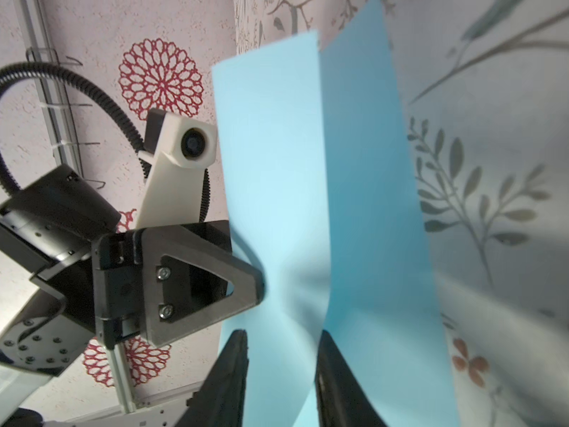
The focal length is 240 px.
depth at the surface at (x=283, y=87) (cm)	7.5
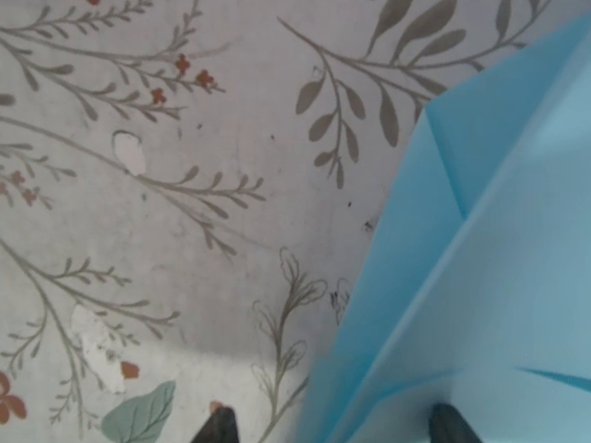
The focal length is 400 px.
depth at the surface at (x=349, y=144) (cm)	9.6
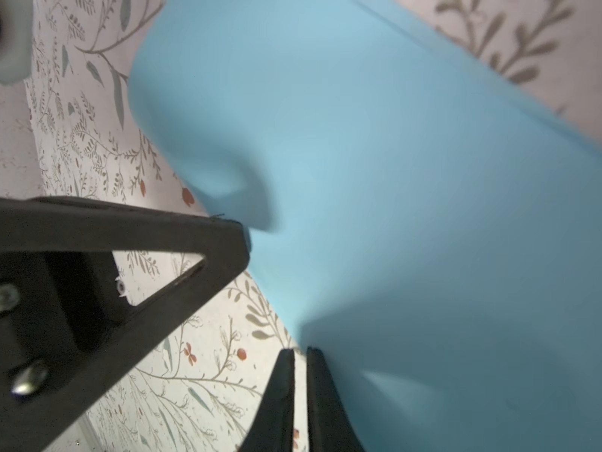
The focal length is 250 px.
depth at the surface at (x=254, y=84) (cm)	9.0
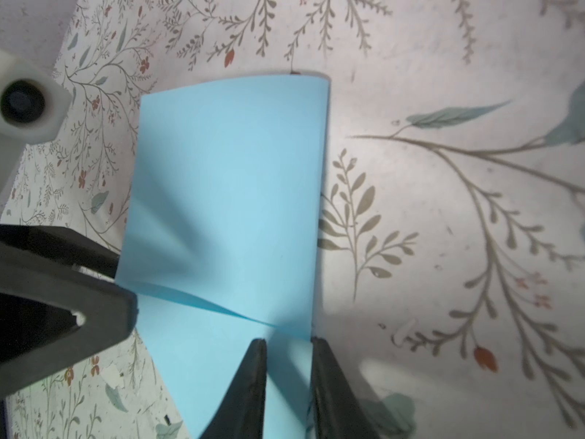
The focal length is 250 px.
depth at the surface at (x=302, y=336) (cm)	10.0
